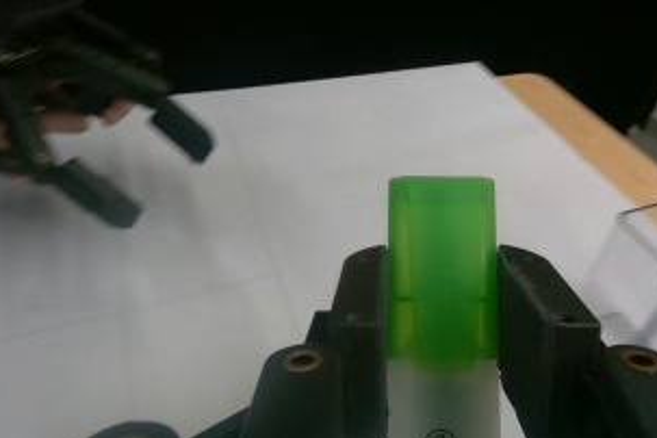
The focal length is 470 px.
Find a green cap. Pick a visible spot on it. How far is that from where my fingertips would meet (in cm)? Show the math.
Where the fingertips would meet: pixel (437, 296), depth ≈ 11.2 cm
Green cap: pixel (430, 274), depth ≈ 9.2 cm
Forward = object depth - fingertip depth = 9.2 - 11.2 = -2.0 cm
Right of the fingertips ≈ -0.3 cm
Down from the fingertips ≈ -0.6 cm
Straight-line distance = √(forward² + right² + down²) = √((-2.0)² + (-0.3)² + (-0.6)²) = 2.1 cm
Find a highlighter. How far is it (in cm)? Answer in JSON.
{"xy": [443, 395], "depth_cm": 8.5}
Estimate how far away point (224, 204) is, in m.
0.352
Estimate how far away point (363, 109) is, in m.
0.463
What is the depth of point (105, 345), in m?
0.262
